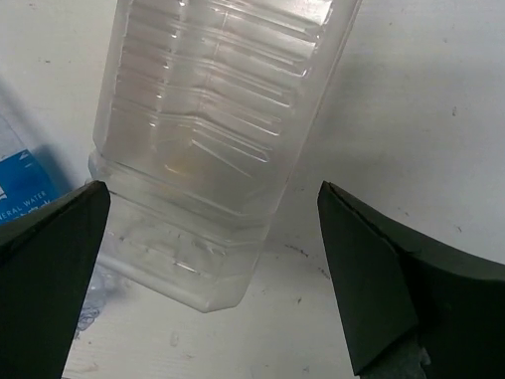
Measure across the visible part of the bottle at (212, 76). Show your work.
Actual span ≈ 11.5 cm
Edge pixels: (111, 40), (314, 113)
Apparent span = √((314 − 111)² + (113 − 40)²) = 216 px
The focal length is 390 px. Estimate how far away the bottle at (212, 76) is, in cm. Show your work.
Depth = focal length × actual span / apparent span = 390 × 11.5 / 216 = 20.8 cm
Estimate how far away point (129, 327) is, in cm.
27.7
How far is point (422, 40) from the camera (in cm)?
18.4
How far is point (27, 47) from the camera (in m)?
0.220
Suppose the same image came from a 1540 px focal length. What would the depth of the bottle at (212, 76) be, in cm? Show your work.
Depth = focal length × actual span / apparent span = 1540 × 11.5 / 216 = 82.0 cm
